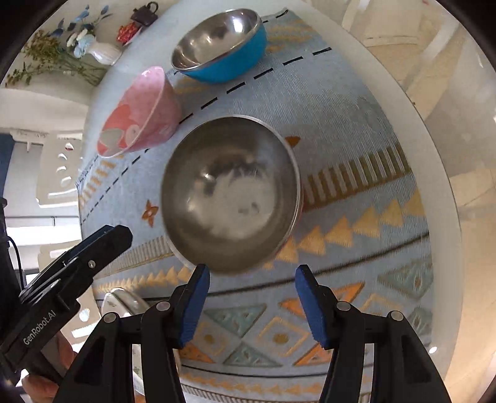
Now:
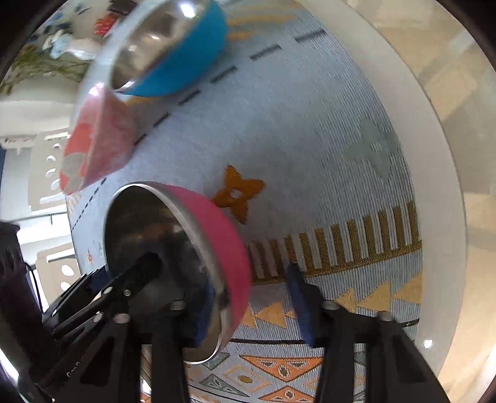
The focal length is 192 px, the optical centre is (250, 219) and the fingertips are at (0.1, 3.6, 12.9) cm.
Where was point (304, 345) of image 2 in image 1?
[344, 272]
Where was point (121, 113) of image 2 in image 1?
[173, 94]
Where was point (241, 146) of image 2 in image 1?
[280, 116]
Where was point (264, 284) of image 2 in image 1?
[308, 210]
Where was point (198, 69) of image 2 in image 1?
[245, 68]
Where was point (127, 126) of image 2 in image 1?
[177, 105]
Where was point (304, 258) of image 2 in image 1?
[333, 185]
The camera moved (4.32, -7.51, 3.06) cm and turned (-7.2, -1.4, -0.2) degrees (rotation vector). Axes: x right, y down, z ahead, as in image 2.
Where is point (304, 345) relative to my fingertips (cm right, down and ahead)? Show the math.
In image 1: (344, 272)
Lens distortion: too large to triangulate
Estimated depth ≈ 12.7 cm
Right of the camera ≈ 4.4 cm
Down from the camera ≈ 10.3 cm
From the fingertips = (right, down, depth) - fingertips = (4.4, 10.3, 12.7) - (0.1, 3.6, 12.9) = (4.3, 6.7, -0.2) cm
Between the fingers? no
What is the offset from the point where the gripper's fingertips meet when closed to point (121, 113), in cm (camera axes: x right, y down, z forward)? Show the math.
In image 1: (173, 94)
Lens distortion: too large to triangulate
Estimated depth ≈ 14.9 cm
Right of the camera ≈ -14.0 cm
Down from the camera ≈ -11.6 cm
From the fingertips = (right, down, depth) - fingertips = (-14.0, -11.6, 14.9) - (0.1, 3.6, 12.9) = (-14.1, -15.2, 2.0) cm
Between the fingers? no
